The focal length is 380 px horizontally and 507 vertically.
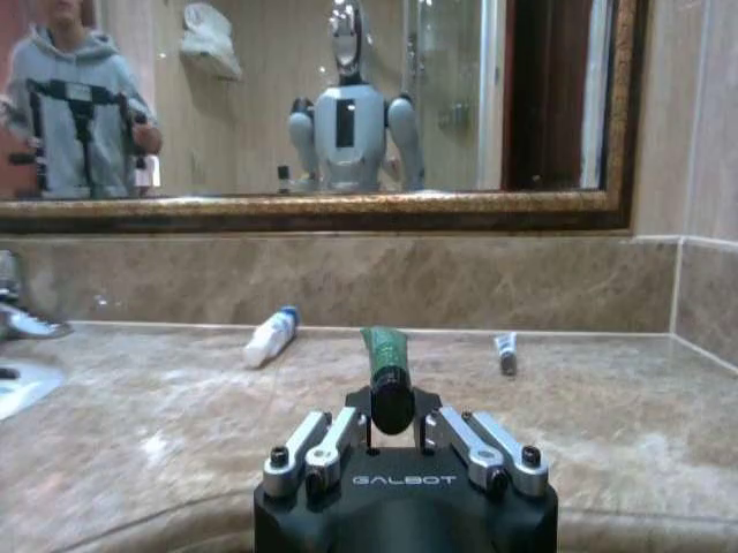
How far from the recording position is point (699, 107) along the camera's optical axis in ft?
1.91

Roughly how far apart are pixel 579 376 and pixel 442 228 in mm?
267

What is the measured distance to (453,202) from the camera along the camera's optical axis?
2.023 ft

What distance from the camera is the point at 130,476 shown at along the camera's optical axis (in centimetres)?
32.8

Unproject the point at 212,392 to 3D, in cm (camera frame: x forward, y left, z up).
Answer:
(46.8, 19.9, -10.0)

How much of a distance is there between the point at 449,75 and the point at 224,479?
52.9 centimetres

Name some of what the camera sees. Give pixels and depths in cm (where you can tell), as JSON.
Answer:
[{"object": "small white tube", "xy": [506, 351], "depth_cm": 50.7}, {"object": "green tube", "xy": [384, 356]}, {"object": "blue cap", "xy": [290, 312], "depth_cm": 62.2}]

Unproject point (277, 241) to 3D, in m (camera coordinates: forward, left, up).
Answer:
(0.671, 0.169, 0.060)

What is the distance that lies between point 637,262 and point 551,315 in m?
0.15

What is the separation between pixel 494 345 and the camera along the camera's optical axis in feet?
1.95

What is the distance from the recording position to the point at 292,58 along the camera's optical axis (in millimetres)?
607

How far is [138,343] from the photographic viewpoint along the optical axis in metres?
0.63

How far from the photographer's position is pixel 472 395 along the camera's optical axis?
0.45 metres

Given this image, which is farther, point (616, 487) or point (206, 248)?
point (206, 248)

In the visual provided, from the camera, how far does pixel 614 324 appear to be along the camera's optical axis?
630mm

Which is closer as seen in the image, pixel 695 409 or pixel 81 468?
pixel 81 468

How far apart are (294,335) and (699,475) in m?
0.53

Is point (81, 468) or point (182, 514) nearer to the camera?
point (182, 514)
